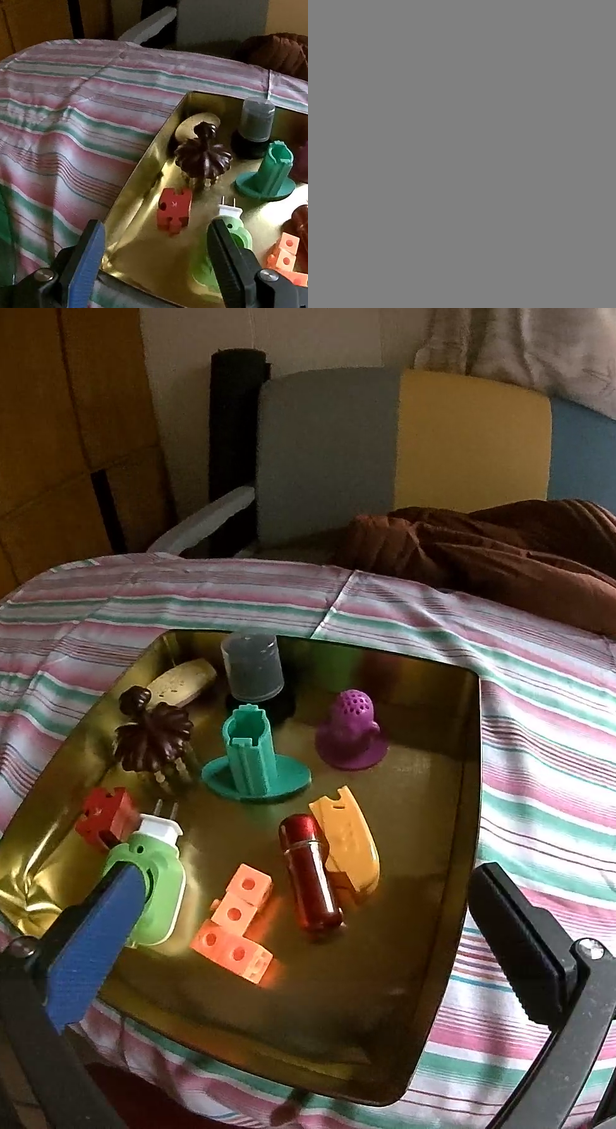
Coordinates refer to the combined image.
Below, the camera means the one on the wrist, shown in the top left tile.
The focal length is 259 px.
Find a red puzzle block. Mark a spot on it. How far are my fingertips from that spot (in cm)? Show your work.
Where the fingertips would meet: at (156, 223), depth: about 13.1 cm
Red puzzle block: at (174, 210), depth: about 25.1 cm
Ahead = object depth - fingertip depth = 25.1 - 13.1 = 12.0 cm
Right of the fingertips: about 1.8 cm
Down from the fingertips: about 1.9 cm
Straight-line distance = sqrt(ahead^2 + right^2 + down^2) = sqrt(12.0^2 + 1.8^2 + 1.9^2) = 12.3 cm
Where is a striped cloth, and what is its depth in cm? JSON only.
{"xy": [61, 132], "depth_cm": 36.6}
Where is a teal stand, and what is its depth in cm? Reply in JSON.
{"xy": [273, 172], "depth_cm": 25.0}
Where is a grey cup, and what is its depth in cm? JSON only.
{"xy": [258, 118], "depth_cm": 29.9}
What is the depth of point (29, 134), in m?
0.394
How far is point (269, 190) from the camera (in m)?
0.266
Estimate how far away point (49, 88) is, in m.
0.499
